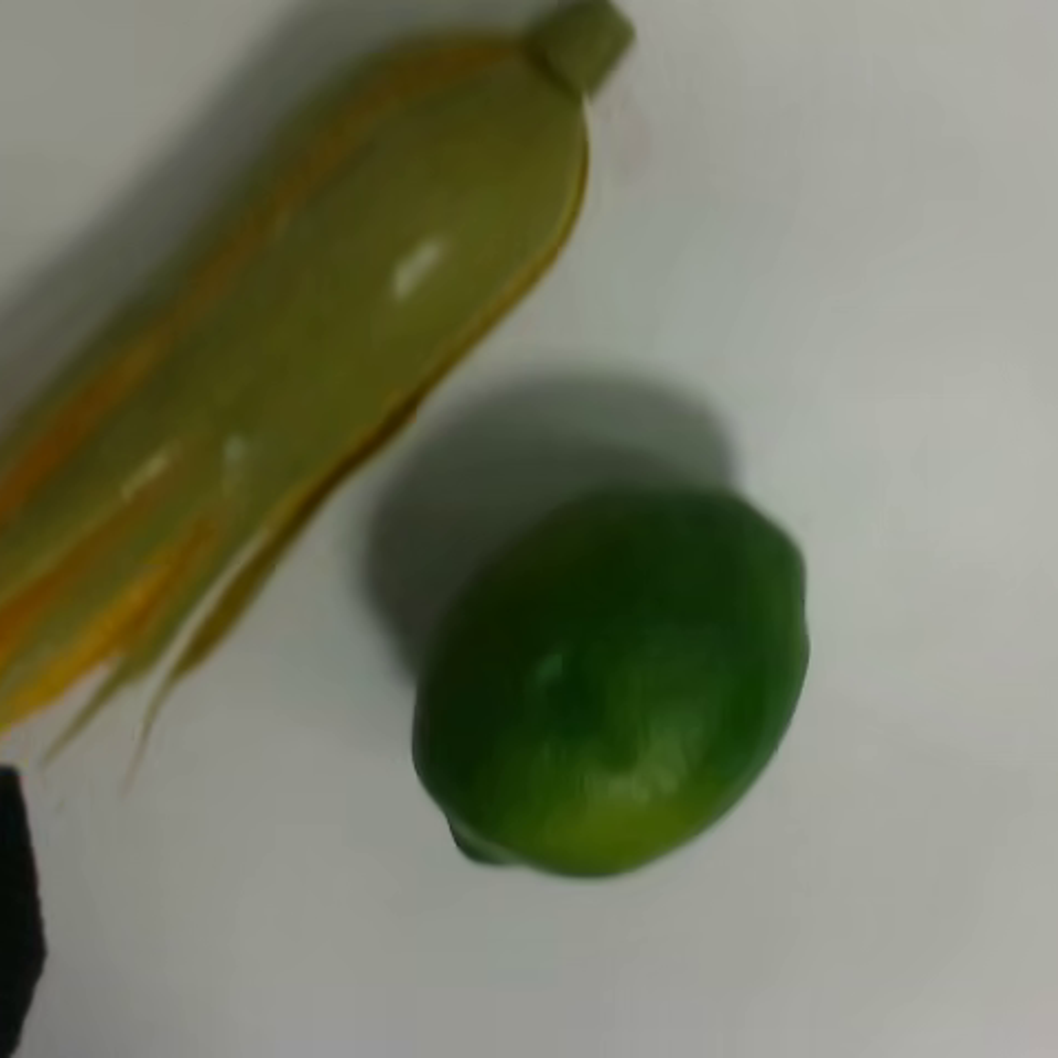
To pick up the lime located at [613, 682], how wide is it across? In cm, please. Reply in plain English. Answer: The lime located at [613, 682]: about 7.0 cm.
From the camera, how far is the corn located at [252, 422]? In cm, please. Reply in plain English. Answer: It's about 22.1 cm away.
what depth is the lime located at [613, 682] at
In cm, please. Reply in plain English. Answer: Approximately 22.4 cm.
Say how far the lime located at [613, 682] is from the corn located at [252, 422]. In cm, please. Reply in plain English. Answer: 7.4 cm
